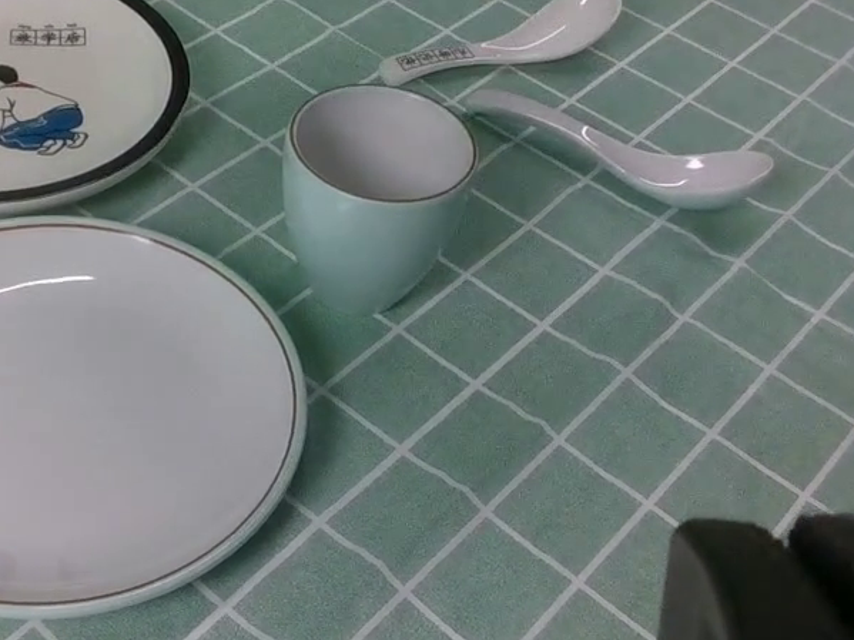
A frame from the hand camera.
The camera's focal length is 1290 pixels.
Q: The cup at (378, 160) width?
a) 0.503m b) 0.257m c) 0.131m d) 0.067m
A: d)
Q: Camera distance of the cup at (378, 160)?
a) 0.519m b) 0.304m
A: a)
